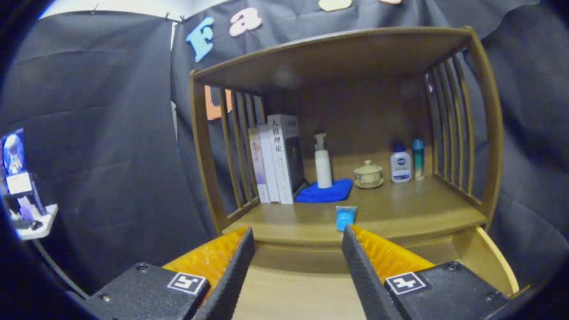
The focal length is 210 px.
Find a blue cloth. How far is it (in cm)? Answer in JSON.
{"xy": [311, 195], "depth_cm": 53.9}
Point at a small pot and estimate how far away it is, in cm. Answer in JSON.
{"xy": [368, 172], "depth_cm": 54.8}
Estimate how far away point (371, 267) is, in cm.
8.5
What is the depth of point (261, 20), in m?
0.996
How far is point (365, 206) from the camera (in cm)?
45.3
